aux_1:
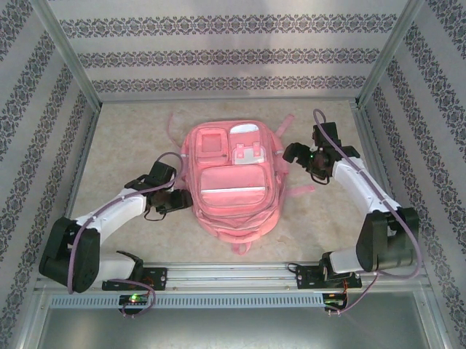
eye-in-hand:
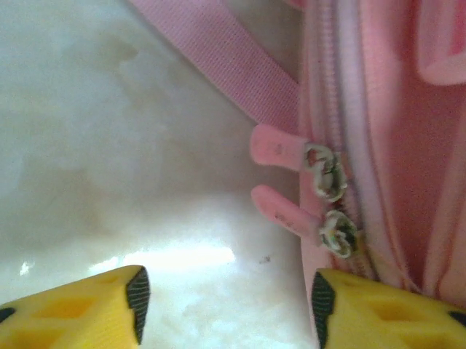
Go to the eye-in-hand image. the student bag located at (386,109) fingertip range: 6.9 cm
